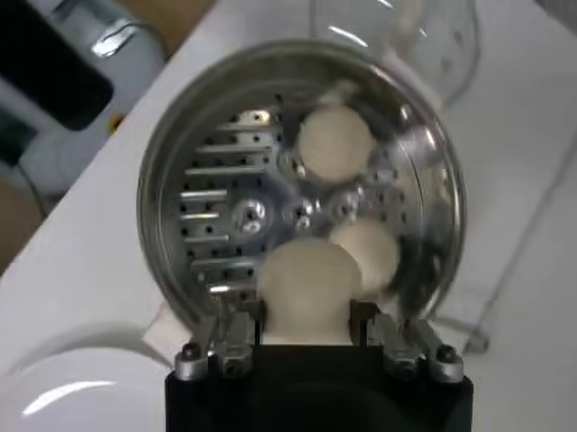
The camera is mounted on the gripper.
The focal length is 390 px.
**Question:** Range to point (275, 155)? Reply in plain English.
**Answer:** It's about 40.9 cm away.

**Question:** Range to point (554, 389)? Reply in plain English.
**Answer:** It's about 58.1 cm away.

**Question:** Range to point (549, 90)? Reply in plain English.
**Answer:** It's about 64.8 cm away.

**Question:** Range to point (389, 372)? Reply in plain English.
**Answer:** It's about 15.0 cm away.

**Question:** Range to point (414, 26)? Reply in plain English.
**Answer:** It's about 55.0 cm away.

**Question:** Range to point (400, 271)? Reply in plain English.
**Answer:** It's about 39.6 cm away.

**Question:** I'd like the distance from the camera to point (46, 316). Reply in plain English.
**Answer:** Looks like 49.0 cm.

**Question:** Please compute the straight-line distance between point (46, 316) and point (549, 90). Reply in plain English.
**Answer:** Close to 83.1 cm.

